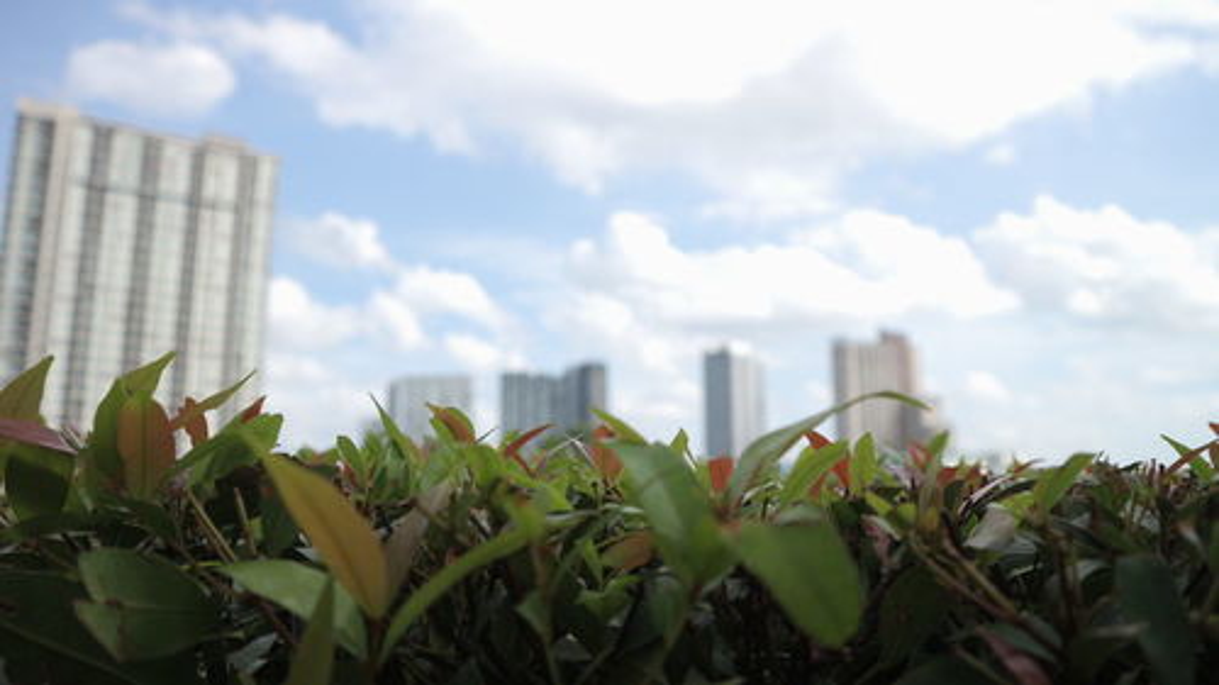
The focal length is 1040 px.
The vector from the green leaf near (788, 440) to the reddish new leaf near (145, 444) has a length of 22 cm.
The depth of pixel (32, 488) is 36 cm.
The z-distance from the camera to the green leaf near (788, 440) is 35 cm.
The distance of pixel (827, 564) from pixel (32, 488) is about 27 cm.
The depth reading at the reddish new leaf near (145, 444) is 36 cm.
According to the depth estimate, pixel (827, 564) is 35 cm from the camera.
